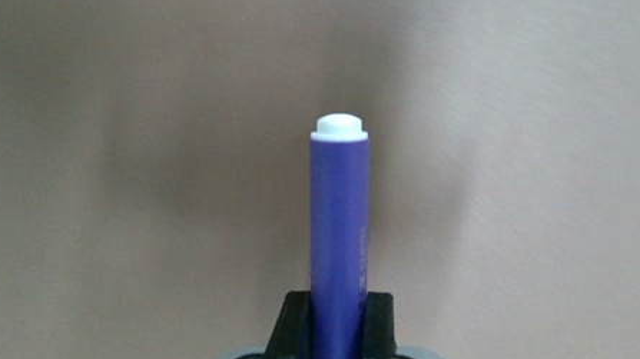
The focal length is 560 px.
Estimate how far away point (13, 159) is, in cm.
21.3
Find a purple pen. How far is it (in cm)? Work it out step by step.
Location: (337, 241)
Opposite edges: (309, 283), (365, 283)
Apparent size = 365 - 309 = 56 px
True size ~ 1.5 cm
Distance from the camera = focal length * true size / apparent size = 560 * 1.5 / 56 = 15.0 cm
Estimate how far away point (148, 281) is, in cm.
21.6
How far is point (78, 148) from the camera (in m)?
0.212
